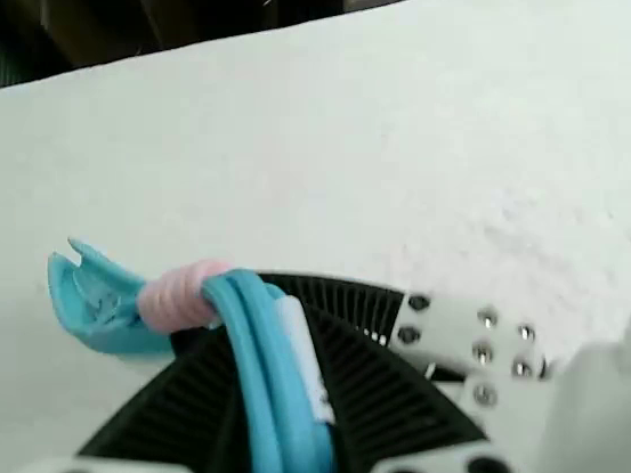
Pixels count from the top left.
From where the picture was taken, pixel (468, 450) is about 79 mm away.
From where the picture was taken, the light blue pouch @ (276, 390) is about 102 mm away.
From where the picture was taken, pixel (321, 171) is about 445 mm away.
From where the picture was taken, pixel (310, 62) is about 499 mm away.
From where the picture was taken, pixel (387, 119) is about 463 mm away.
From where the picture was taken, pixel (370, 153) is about 449 mm away.
